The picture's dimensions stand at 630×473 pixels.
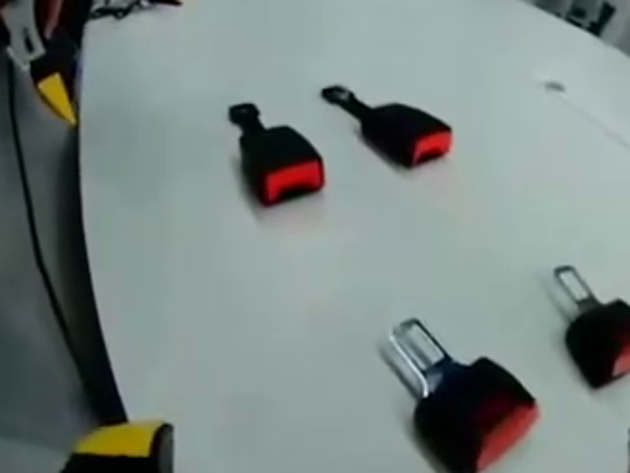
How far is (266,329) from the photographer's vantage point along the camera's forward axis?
0.23 meters

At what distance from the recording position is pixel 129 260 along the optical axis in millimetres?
264

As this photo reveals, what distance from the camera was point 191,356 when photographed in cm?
21.6

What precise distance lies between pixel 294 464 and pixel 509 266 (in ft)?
0.64

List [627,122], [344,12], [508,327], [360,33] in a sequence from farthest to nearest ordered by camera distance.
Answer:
1. [344,12]
2. [360,33]
3. [627,122]
4. [508,327]

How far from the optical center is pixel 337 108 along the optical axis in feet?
1.32

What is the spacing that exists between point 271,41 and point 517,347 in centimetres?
51.9

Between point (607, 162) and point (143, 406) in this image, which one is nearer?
point (143, 406)

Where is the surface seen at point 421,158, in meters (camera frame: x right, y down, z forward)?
(0.087, -0.066, 0.326)

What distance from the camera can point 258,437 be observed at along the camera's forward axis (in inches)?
7.33

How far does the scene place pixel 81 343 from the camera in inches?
8.91

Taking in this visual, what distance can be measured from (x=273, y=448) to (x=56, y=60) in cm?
33.8

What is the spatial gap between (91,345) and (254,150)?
18.1 centimetres

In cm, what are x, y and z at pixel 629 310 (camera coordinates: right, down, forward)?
(19.4, 4.6, 19.6)

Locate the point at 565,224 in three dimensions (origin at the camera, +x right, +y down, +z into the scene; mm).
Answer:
(209, -12, 295)

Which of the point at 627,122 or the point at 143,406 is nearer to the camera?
the point at 143,406

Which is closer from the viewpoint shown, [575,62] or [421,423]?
[421,423]

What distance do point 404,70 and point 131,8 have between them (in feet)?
2.14

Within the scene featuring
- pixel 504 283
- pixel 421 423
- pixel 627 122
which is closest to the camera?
pixel 421 423

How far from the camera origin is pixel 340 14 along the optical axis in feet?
2.16

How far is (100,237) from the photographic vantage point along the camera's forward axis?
0.28 meters

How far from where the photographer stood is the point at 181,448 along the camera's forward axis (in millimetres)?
180

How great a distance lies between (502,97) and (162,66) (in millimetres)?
448
